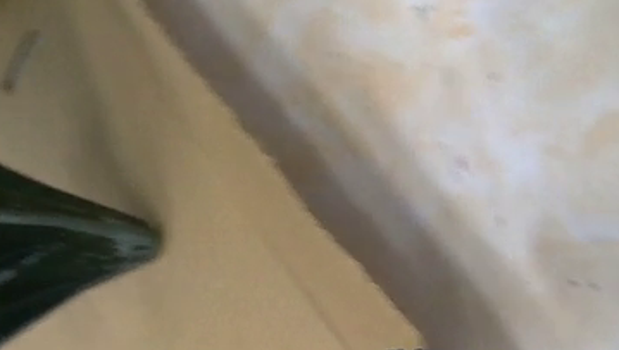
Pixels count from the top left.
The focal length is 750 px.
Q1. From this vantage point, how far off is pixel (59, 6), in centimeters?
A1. approximately 28.5 cm

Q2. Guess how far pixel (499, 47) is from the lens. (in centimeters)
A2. approximately 18.8 cm

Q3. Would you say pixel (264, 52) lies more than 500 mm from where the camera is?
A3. no

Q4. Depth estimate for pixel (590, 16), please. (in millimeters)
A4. approximately 174 mm

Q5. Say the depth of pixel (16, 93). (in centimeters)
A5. approximately 30.8 cm

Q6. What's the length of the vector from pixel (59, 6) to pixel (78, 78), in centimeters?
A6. approximately 2.6 cm

